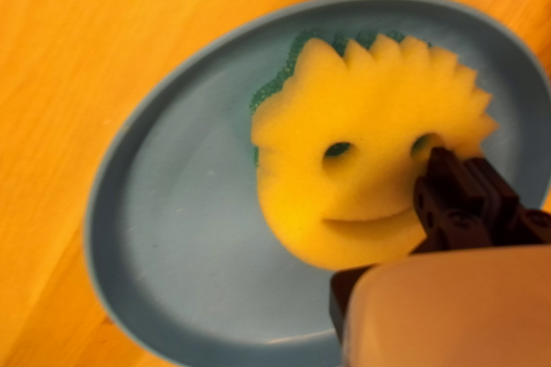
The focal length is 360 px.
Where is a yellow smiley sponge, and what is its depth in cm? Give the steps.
Location: (365, 103)
Edge pixels: (284, 246), (425, 42)
Size in the image = √((425 - 284)² + (246 - 42)²) = 248 px
Real size ≈ 9.5 cm
Depth = focal length × real size / size in the image = 360 × 9.5 / 248 = 13.8 cm
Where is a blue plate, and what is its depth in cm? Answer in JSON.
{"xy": [208, 293], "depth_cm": 21.6}
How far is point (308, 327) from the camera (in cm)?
26.3
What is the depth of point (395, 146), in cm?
14.2
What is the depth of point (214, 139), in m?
0.162
